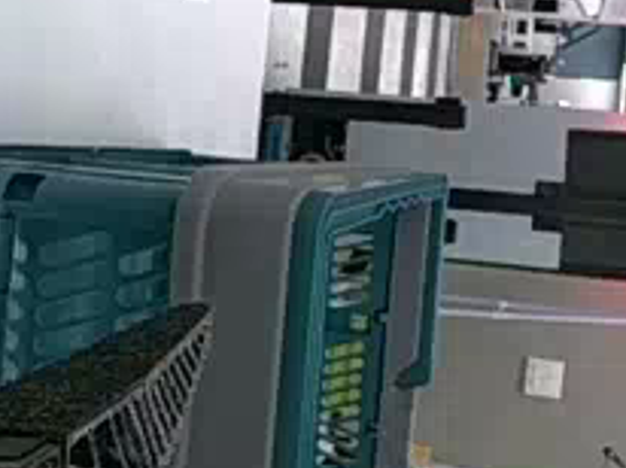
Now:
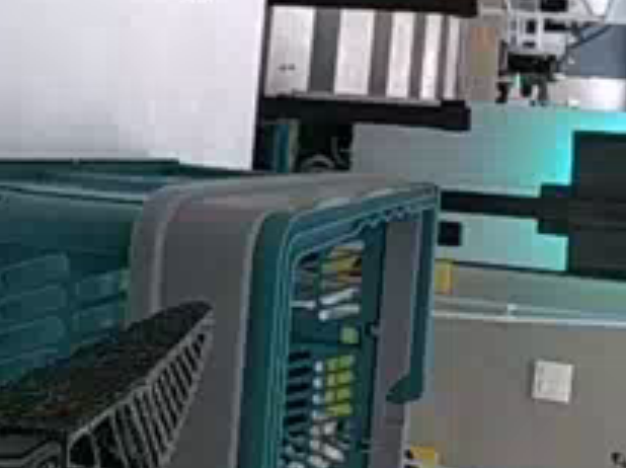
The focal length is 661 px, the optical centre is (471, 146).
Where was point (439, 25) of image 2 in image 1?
[430, 24]
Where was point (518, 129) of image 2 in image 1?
[511, 127]
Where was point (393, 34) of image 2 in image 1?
[385, 32]
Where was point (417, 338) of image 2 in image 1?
[425, 326]
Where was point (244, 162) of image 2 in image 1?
[252, 154]
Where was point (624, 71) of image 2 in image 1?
[613, 71]
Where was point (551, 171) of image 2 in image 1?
[545, 169]
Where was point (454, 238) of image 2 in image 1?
[449, 235]
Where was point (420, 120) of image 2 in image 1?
[414, 117]
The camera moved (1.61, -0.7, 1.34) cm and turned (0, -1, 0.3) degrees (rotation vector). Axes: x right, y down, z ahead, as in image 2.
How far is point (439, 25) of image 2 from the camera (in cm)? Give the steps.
In image 1: (430, 24)
Lens distortion: small
Without the rotation = (430, 24) rotated by (0, 1, -0.3) degrees = (441, 24)
Parallax in x = 441 - 439 = 2 px, too small to triangulate
Depth by eye ≈ 490.5 cm
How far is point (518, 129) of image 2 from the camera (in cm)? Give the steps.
In image 1: (511, 127)
Lens distortion: small
Without the rotation = (511, 127) rotated by (0, 1, -0.3) degrees = (522, 127)
Parallax in x = 522 - 518 = 4 px, too small to triangulate
Depth by eye ≈ 227.3 cm
